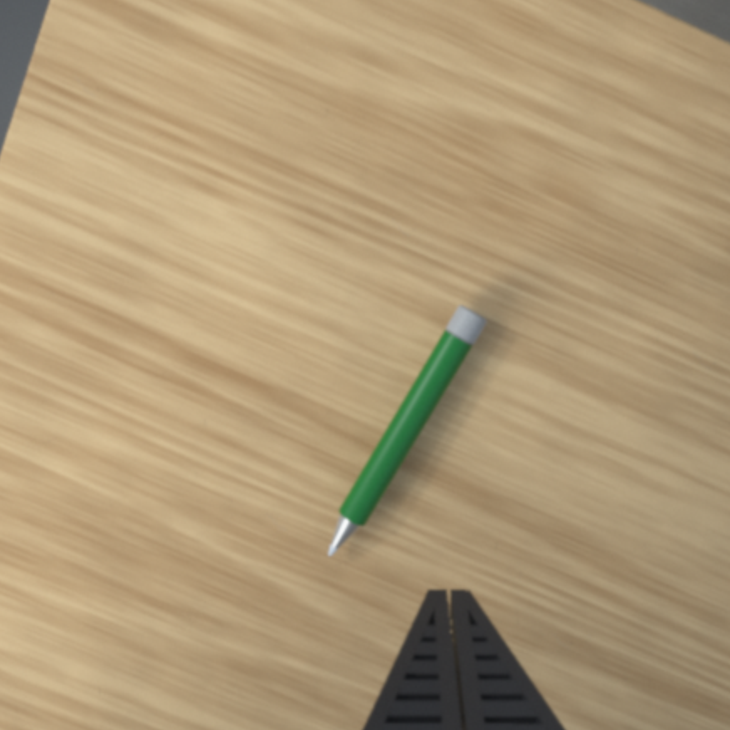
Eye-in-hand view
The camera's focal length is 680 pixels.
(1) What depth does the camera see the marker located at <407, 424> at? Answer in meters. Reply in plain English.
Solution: 0.320 metres or so.
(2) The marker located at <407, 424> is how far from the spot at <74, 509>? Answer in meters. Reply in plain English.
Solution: roughly 0.179 metres
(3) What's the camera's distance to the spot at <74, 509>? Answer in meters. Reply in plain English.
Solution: About 0.354 metres.
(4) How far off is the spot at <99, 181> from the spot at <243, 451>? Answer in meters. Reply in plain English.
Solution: I'd say 0.146 metres.
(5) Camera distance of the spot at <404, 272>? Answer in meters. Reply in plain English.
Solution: About 0.328 metres.
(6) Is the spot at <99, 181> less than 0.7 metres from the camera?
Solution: Yes
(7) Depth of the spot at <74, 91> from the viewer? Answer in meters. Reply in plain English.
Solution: Approximately 0.331 metres.
